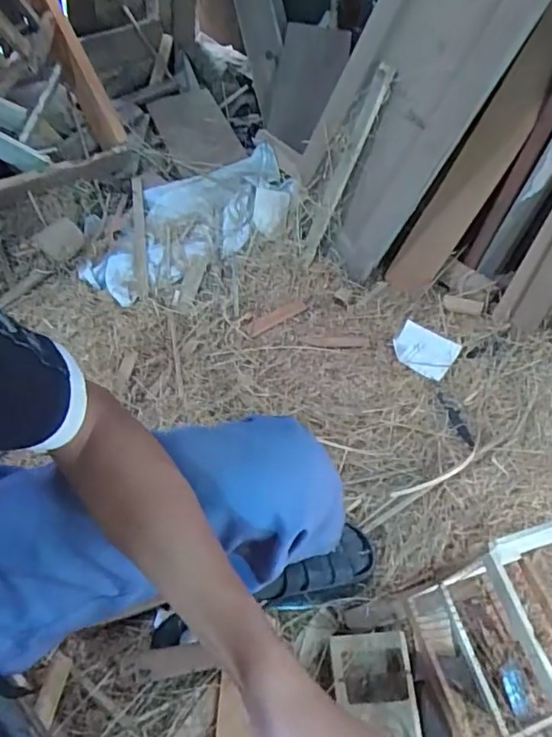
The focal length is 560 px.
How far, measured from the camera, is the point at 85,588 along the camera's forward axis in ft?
1.536

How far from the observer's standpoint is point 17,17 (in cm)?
124.0

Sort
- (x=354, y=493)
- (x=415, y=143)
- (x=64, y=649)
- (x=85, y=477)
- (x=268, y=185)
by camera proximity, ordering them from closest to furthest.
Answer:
(x=85, y=477)
(x=64, y=649)
(x=354, y=493)
(x=415, y=143)
(x=268, y=185)

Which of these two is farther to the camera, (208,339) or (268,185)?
(268,185)

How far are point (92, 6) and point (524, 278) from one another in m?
1.437

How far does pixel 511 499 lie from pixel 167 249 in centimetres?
90.0

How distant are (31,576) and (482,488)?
815mm

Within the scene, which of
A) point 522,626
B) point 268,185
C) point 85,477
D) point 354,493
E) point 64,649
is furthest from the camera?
point 268,185

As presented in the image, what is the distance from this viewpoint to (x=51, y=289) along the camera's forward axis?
119.3 centimetres

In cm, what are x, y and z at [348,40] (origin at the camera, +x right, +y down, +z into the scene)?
(18.2, -82.9, 142.8)

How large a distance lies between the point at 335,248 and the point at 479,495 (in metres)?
0.630

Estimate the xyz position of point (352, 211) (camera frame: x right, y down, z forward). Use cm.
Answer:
(17.8, -36.4, 131.0)

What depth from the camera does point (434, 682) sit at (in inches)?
32.38

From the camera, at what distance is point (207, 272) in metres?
1.290

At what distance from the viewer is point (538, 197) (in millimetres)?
1202

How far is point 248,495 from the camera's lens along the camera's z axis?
435 millimetres

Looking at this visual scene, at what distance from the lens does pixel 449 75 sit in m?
1.127

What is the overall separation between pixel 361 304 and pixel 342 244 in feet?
0.585

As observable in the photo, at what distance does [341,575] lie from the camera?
2.845 ft

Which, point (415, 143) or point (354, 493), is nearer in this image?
point (354, 493)

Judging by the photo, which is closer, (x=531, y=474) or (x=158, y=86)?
(x=531, y=474)

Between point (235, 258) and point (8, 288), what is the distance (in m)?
0.496

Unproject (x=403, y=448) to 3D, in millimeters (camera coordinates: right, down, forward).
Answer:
(239, 149, 1056)
